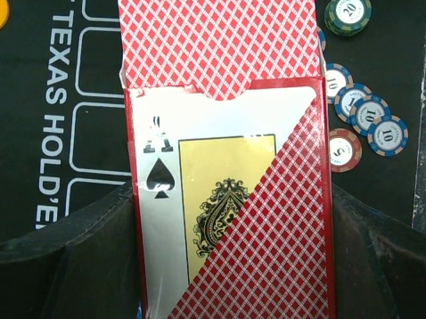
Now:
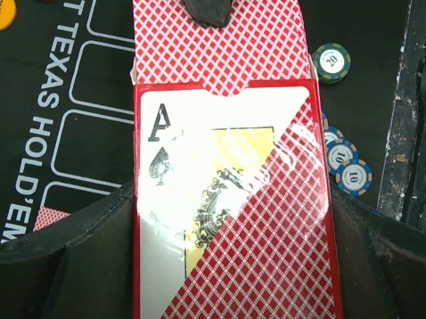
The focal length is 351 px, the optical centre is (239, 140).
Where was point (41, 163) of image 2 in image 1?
[59, 161]
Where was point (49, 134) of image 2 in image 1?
[62, 130]
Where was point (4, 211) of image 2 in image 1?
[33, 213]
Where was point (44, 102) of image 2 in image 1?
[52, 99]
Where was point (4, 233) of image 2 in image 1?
hidden
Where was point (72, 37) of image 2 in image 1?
[69, 27]
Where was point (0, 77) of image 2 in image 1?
[5, 80]
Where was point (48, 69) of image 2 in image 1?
[51, 64]
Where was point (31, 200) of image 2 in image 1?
[56, 200]
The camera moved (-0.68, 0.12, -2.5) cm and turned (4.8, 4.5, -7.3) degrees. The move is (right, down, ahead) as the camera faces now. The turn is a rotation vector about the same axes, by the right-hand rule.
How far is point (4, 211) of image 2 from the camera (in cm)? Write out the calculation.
Match in image 1: (33, 213)
Lens distortion: small
Corrected for the turn = (33, 213) rotated by (-4.8, -4.5, 7.3) degrees = (-21, 218)
Disparity in x = -21 - 4 = -25 px
Pixels from centre = -21 - 239 = -260 px
Depth = (focal length · move right - pixels from centre · move ahead) / disparity = (351 · (-0.68) - (-260) · (-2.5)) / (-25) = (-238.68 - 650) / (-25) = -888.68 / (-25) = 35.5 cm
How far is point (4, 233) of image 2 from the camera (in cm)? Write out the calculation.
Match in image 1: hidden, so can't triangulate
Estimated depth ≈ 35.9 cm
